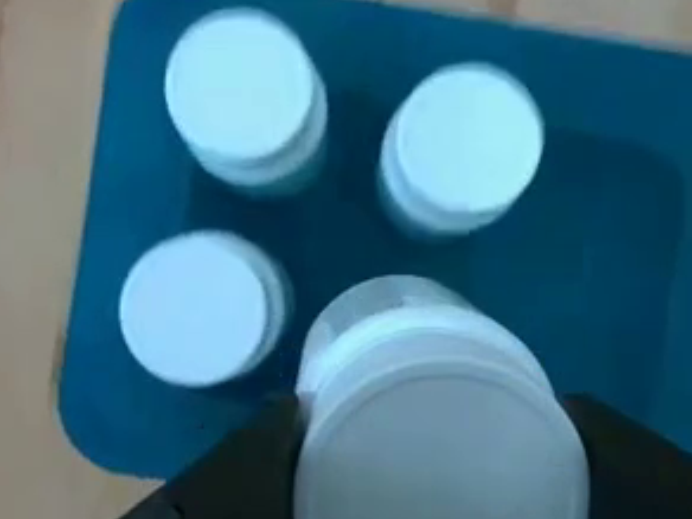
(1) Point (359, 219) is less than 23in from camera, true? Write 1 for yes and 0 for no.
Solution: 1
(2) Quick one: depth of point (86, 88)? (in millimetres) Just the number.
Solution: 263
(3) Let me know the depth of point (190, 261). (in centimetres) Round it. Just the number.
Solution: 19
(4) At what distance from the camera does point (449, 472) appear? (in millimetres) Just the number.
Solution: 87
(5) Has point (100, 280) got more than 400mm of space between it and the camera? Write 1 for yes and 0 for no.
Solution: 0
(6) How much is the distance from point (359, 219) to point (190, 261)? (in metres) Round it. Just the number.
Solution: 0.08
